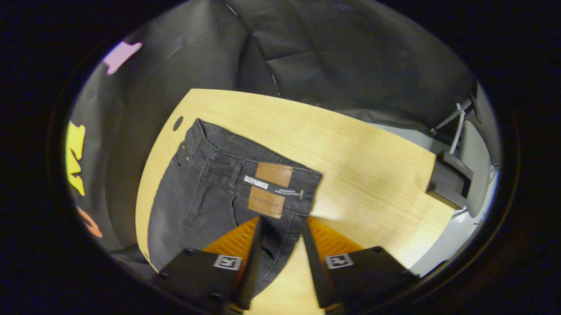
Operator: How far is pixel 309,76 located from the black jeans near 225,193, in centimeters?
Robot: 78.2
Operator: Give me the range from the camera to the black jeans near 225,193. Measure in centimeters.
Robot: 17.8
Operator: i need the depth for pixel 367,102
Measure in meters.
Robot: 0.707
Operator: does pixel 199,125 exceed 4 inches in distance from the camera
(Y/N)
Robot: Y.
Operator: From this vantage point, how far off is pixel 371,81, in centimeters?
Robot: 55.3
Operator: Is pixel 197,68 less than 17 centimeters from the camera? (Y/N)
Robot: N.
